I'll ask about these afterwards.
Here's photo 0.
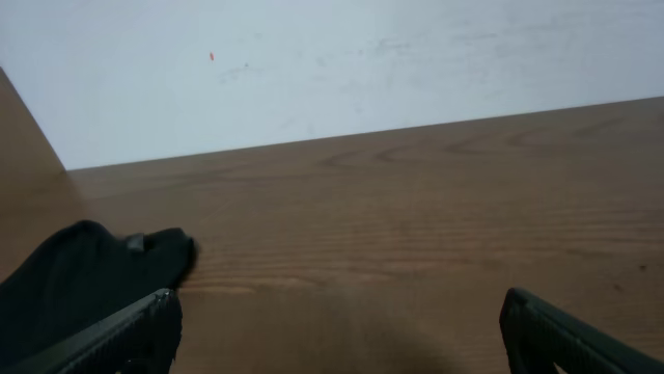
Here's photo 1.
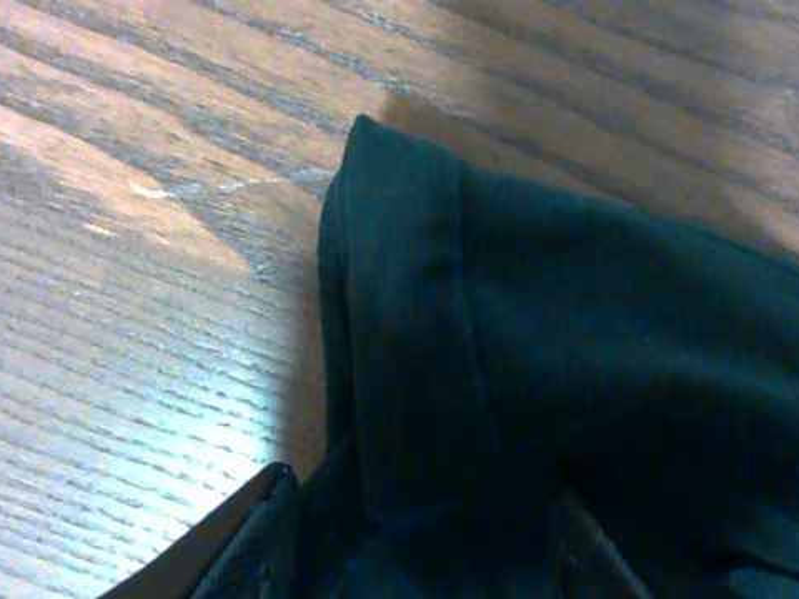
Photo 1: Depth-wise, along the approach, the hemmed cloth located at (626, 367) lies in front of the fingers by 1.9 centimeters.
